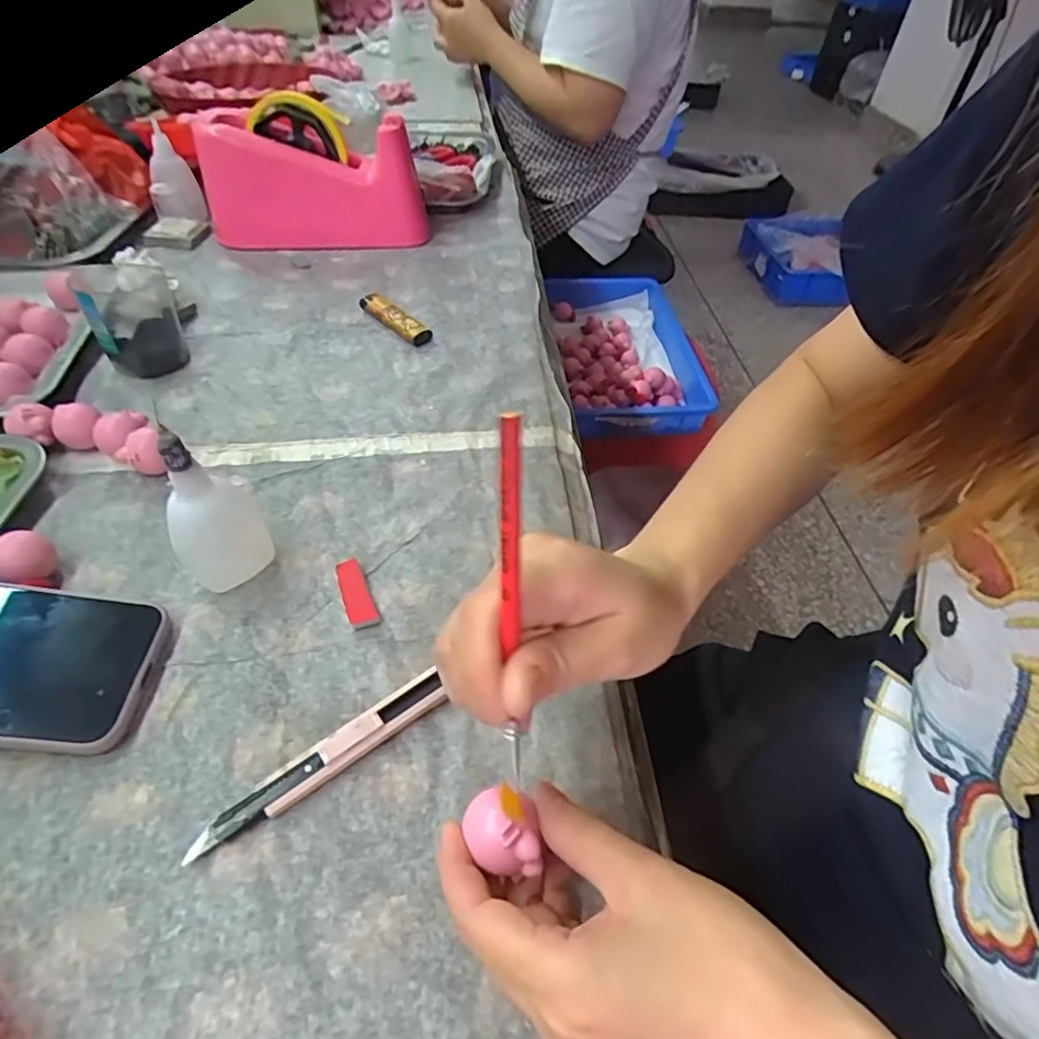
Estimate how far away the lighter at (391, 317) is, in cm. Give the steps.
Edges: (362, 297), (428, 343)
Real size ≈ 6.6 cm
Size in pixels = √((428 - 362)² + (343 - 297)²) = 80 px
Focal length ≈ 610 px
Depth = focal length × real size / size in pixels = 610 × 6.6 / 80 = 50.3 cm
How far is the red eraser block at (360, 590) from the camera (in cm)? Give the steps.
Edges: (342, 561), (368, 627)
Real size ≈ 3.9 cm
Size in pixels = √((368 - 342)² + (627 - 561)²) = 71 px
Depth = focal length × real size / size in pixels = 610 × 3.9 / 71 = 33.5 cm
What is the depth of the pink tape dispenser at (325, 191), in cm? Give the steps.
Edges: (200, 169), (415, 169)
Real size ≈ 19.8 cm
Size in pixels = 415 - 200 = 215 px
Depth = focal length × real size / size in pixels = 610 × 19.8 / 215 = 56.2 cm
